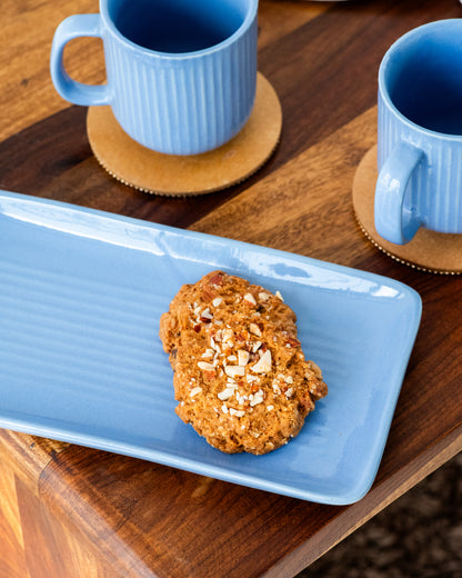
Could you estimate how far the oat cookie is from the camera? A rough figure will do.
569 mm
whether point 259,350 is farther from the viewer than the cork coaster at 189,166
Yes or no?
no
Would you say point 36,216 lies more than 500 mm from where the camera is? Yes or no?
yes
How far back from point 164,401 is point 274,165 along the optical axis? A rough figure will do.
100 mm
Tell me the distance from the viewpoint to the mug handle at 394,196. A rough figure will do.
581 mm
